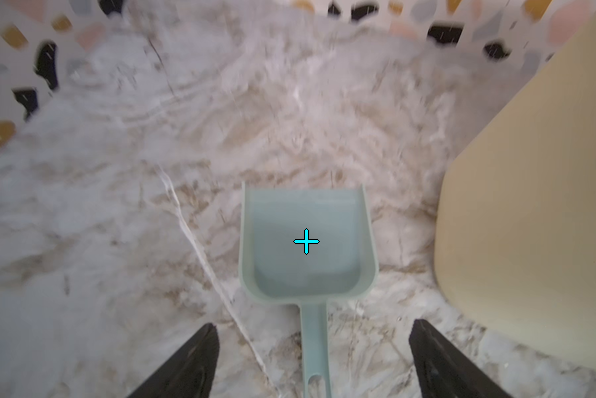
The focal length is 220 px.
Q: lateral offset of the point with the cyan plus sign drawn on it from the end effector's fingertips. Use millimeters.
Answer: Left by 5 millimeters.
